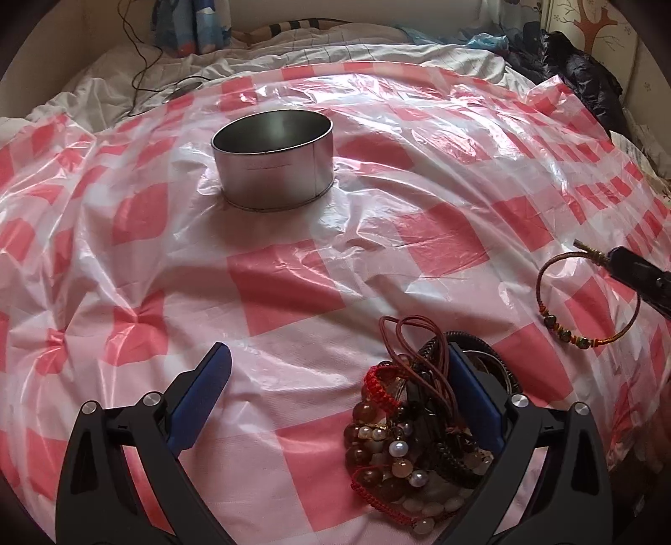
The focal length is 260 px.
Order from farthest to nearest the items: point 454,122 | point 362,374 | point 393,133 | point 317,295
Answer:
point 454,122, point 393,133, point 317,295, point 362,374

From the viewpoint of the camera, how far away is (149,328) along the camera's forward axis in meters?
0.14

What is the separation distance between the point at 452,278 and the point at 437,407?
83mm

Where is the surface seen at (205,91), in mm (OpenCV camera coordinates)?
(-235, -337, 347)

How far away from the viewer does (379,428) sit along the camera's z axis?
96 millimetres

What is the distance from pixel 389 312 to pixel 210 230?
13.5 centimetres

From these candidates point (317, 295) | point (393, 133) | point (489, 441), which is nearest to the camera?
point (489, 441)

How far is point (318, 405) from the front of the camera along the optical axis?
0.364 ft

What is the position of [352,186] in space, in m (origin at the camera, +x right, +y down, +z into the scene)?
(0.016, -0.071, 0.202)

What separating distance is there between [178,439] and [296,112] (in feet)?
0.80

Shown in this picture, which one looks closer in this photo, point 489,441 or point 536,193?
point 489,441

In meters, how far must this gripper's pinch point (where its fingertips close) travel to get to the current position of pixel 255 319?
0.04

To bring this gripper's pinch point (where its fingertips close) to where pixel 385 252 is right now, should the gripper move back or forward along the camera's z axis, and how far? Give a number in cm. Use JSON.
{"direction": "forward", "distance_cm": 2.8}

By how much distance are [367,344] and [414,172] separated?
15.5cm

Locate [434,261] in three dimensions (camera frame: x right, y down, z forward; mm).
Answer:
(64, -8, 155)

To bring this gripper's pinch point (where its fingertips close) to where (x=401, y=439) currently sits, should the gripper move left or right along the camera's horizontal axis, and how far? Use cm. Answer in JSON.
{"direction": "right", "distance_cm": 2.9}

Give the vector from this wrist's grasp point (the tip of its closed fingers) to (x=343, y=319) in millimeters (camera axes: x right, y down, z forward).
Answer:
(6, -10, 7)

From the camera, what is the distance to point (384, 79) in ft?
1.20

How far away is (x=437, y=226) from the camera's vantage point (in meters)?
0.17

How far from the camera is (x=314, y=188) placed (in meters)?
0.18

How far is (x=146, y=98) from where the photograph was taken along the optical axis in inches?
16.14

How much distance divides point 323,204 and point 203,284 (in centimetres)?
10.3

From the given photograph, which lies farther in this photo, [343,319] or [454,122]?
[454,122]

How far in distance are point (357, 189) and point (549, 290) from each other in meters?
0.17

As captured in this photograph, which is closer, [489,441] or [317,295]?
[489,441]

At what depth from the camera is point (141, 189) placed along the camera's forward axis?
0.616 ft

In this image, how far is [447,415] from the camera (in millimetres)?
86
